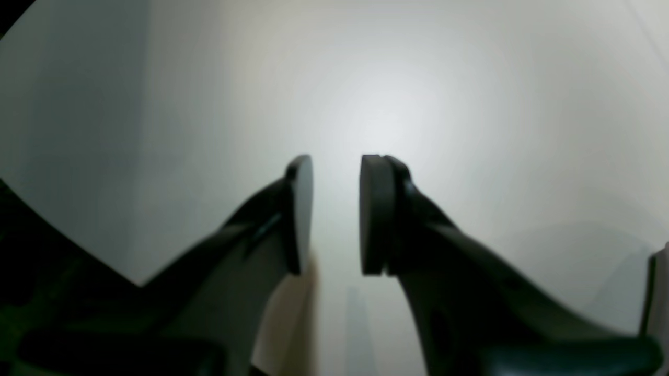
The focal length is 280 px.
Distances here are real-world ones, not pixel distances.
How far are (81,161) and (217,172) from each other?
76 millimetres

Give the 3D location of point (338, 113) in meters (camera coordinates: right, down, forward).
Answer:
(-0.001, -0.052, 0.191)

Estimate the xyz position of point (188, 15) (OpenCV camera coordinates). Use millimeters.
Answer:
(-107, -124, 199)

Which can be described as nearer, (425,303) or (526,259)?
(425,303)

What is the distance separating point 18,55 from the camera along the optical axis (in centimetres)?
17.6

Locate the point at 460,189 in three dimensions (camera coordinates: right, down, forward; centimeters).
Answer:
(7.9, -0.1, 18.7)

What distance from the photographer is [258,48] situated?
0.198 metres

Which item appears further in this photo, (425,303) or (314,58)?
(314,58)

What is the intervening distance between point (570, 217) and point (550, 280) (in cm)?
4.8

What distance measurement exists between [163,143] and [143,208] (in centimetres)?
4.0

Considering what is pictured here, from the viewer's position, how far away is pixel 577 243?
0.187m

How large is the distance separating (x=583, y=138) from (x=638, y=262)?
94 millimetres

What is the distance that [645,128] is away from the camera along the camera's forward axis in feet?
0.731

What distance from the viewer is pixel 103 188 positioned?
15.9 cm

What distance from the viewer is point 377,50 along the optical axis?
21.0 centimetres

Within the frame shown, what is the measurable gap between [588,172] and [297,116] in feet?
0.695

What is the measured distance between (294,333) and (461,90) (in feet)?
0.648

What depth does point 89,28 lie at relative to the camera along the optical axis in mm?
187

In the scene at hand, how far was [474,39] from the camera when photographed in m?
0.226

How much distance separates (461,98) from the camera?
0.208 m

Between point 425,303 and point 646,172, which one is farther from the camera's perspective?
point 646,172
